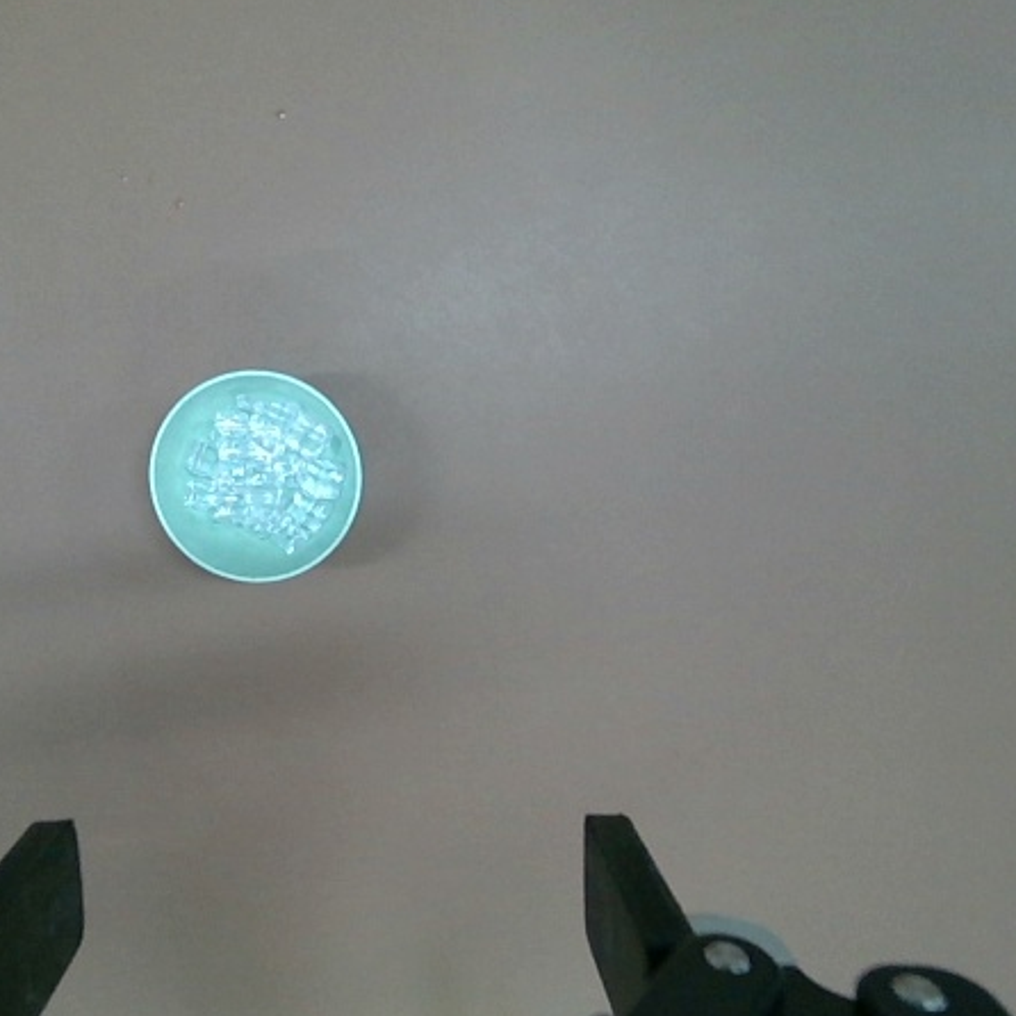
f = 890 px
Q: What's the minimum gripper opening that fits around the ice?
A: 9.6 centimeters
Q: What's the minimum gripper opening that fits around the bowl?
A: 13.8 centimeters
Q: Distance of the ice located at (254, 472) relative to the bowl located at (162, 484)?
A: 5.9 centimeters
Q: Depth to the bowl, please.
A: 57.3 centimeters
